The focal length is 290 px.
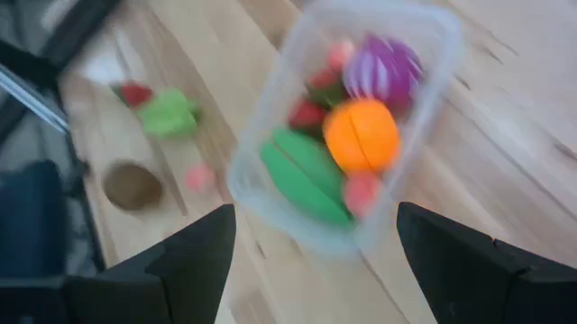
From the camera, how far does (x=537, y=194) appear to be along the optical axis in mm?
187

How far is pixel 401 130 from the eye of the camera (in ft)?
0.750

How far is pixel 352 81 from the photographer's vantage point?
21.0 centimetres

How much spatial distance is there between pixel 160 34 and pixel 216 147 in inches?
8.08

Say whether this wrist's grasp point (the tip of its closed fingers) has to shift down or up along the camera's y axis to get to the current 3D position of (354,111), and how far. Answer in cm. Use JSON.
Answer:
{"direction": "up", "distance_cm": 5.5}

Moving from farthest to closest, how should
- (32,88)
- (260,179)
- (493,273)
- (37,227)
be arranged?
(37,227), (32,88), (260,179), (493,273)

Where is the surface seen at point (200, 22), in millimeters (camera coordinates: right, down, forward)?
(-111, -178, 365)

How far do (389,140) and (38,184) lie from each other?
1287 millimetres

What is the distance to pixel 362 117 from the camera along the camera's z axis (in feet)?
0.646

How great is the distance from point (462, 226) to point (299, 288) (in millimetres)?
187

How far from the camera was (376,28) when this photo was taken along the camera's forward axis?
0.716 ft

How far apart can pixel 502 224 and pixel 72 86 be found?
597mm

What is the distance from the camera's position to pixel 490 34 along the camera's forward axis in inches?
8.55

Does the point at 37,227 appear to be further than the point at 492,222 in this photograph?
Yes

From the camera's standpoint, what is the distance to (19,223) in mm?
1015

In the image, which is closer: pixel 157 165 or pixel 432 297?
pixel 432 297

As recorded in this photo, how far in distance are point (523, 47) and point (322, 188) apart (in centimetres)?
17.5

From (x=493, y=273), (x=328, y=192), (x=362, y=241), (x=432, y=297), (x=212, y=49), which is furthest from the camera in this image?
(x=212, y=49)

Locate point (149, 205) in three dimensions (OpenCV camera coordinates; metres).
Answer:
(-0.154, 0.045, 0.320)

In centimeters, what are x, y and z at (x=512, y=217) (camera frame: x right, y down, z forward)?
(14.6, 3.5, 19.0)

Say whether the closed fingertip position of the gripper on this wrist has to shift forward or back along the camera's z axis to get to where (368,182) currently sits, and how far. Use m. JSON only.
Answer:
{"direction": "forward", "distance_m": 0.084}

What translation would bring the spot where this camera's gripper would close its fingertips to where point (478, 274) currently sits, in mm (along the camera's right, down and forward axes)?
(33, 7, -43)

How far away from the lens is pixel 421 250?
0.090 meters

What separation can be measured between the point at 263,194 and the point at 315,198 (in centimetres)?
4.2

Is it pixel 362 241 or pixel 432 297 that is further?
pixel 362 241

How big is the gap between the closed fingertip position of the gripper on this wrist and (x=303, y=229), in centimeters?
9.0

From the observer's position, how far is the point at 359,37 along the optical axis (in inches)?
9.37
